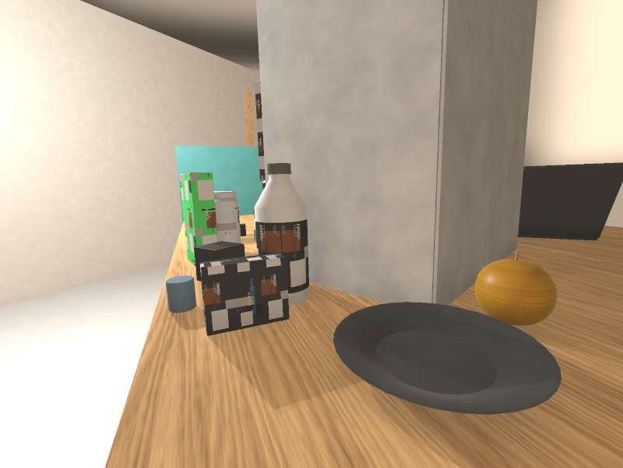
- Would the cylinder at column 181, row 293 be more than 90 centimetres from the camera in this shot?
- No
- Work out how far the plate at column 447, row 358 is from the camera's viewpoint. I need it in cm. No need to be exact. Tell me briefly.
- That's 25 centimetres.
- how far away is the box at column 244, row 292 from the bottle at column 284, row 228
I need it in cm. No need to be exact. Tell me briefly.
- About 9 centimetres.
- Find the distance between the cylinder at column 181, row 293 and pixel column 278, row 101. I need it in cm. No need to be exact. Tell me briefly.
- Straight line: 31 centimetres.
